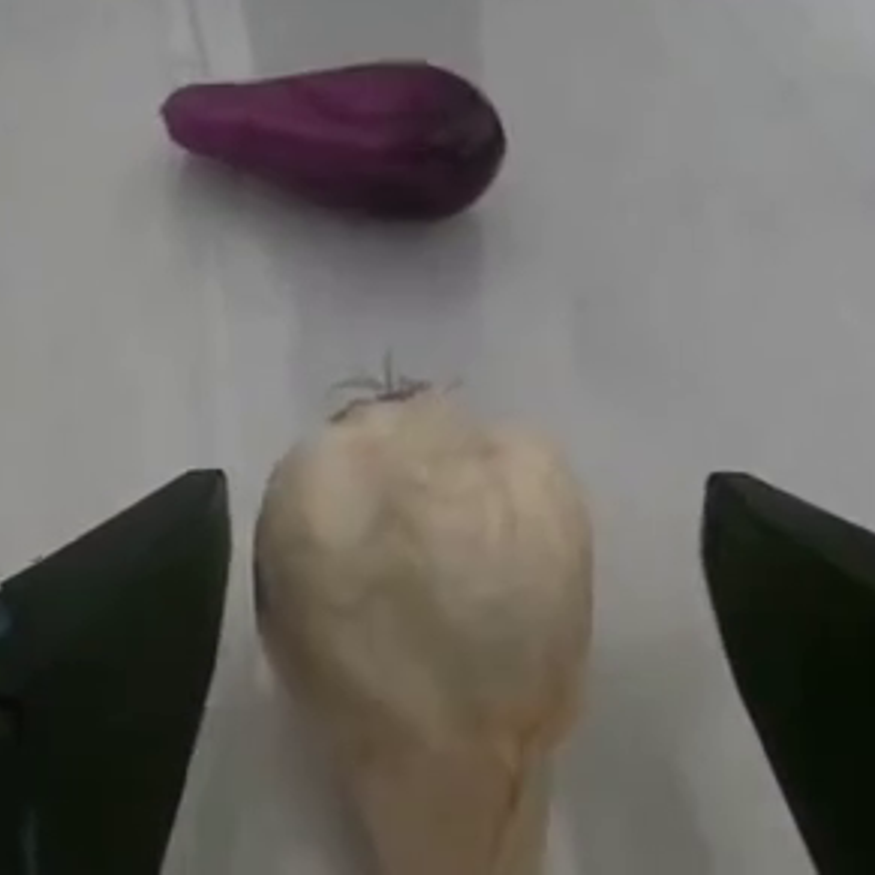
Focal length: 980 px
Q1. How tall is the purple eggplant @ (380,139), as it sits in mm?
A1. 20 millimeters

